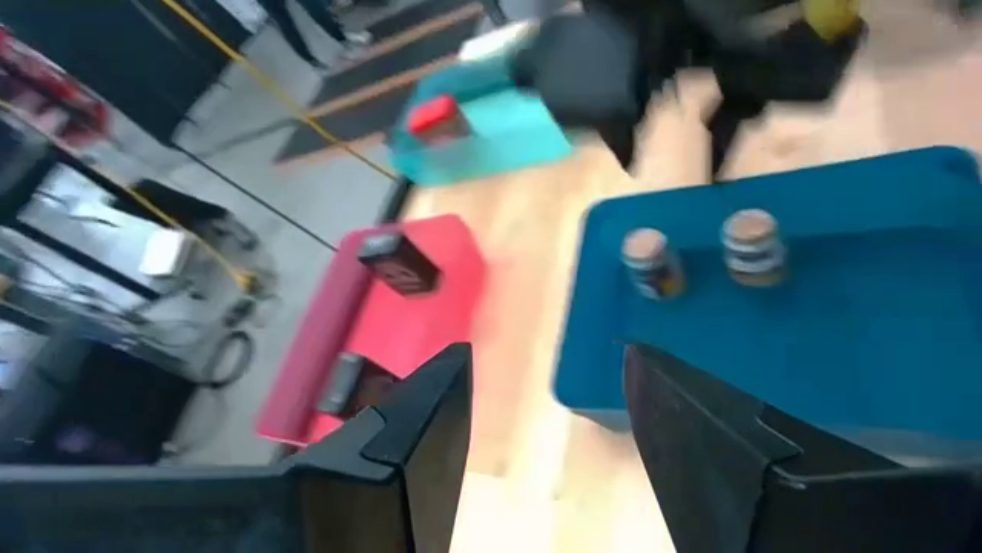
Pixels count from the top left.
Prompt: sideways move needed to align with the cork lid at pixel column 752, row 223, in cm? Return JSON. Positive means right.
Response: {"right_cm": 17.3}

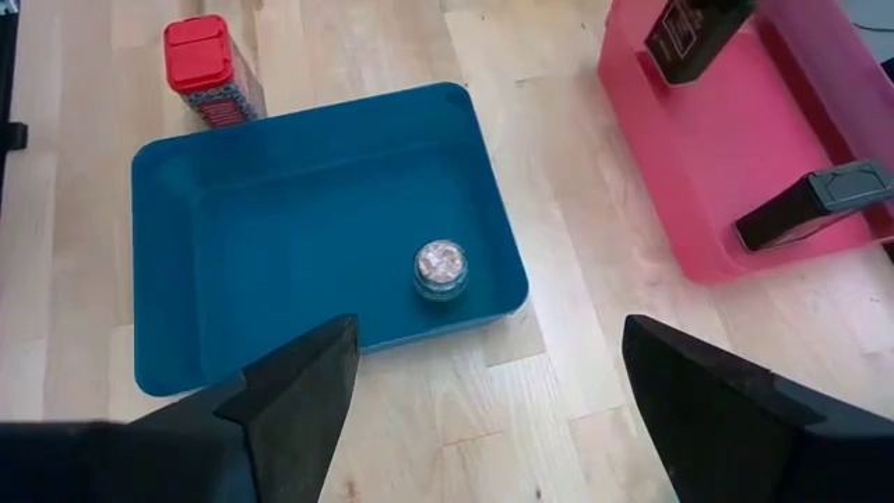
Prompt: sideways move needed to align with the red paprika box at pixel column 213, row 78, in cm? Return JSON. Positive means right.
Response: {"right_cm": -18.8}

